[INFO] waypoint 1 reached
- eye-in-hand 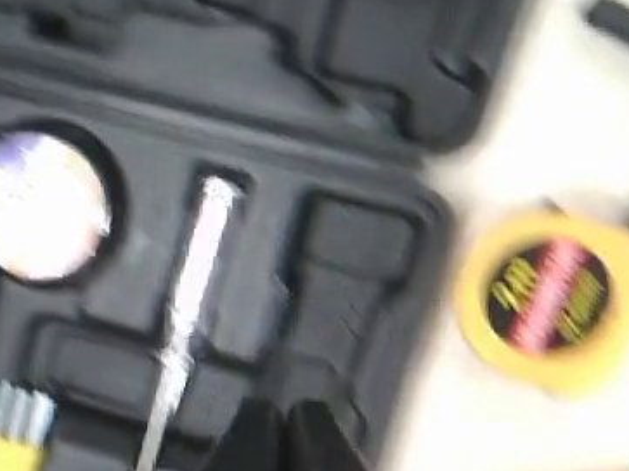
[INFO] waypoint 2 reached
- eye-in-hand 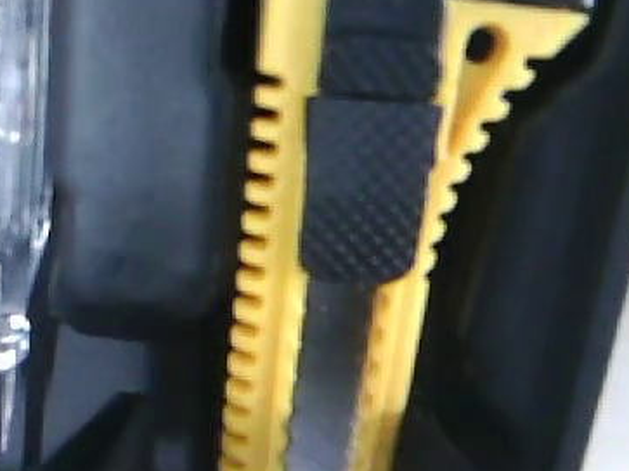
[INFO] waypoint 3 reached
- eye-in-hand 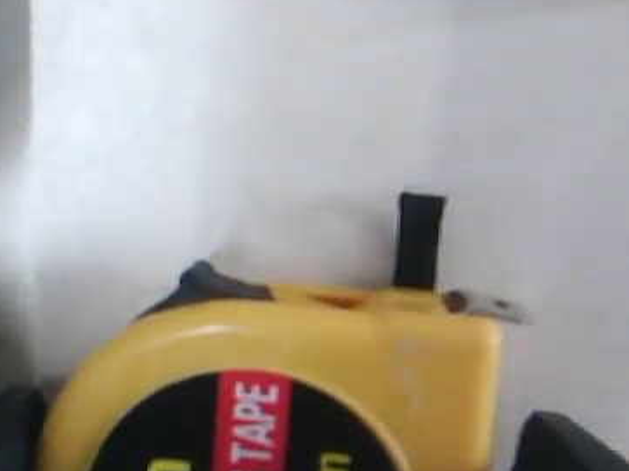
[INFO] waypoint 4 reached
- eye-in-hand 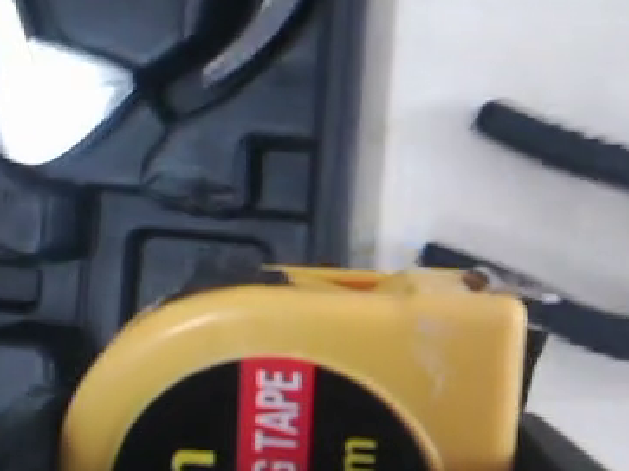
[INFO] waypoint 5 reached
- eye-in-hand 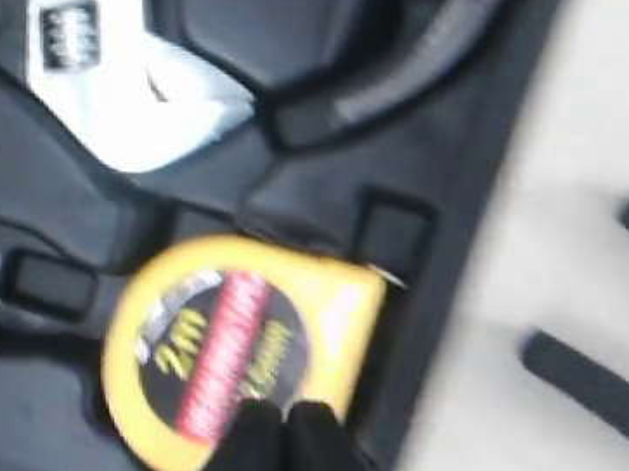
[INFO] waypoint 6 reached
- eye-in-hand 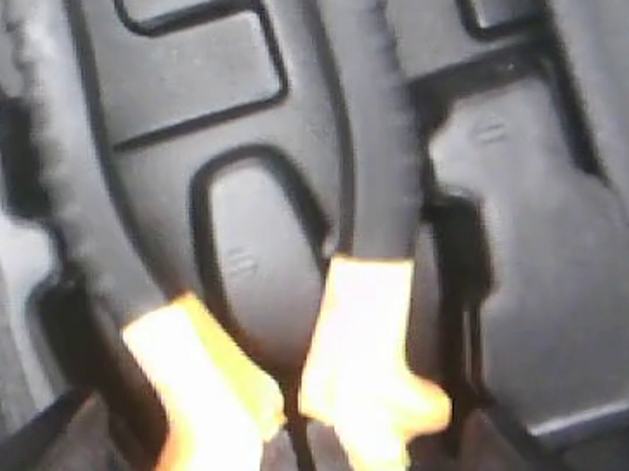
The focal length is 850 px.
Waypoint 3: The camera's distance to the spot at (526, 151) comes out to 123 millimetres.
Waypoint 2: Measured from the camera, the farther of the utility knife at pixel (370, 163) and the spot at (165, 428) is the spot at (165, 428).
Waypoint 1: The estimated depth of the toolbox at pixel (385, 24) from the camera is 303 millimetres.
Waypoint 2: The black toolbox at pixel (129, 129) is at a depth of 105 millimetres.
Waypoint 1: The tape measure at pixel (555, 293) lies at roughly 284 millimetres from the camera.
